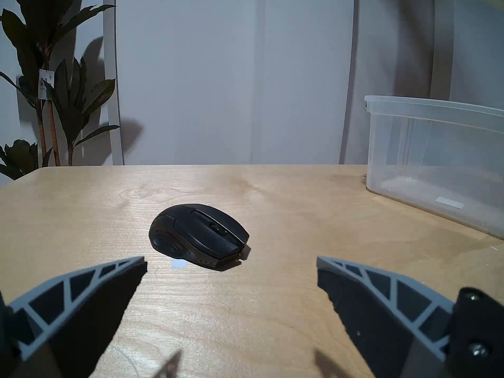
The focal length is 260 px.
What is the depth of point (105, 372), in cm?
13.3
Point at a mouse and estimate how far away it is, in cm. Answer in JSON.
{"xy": [198, 235], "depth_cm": 23.5}
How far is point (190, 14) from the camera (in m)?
1.32
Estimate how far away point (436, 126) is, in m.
0.32
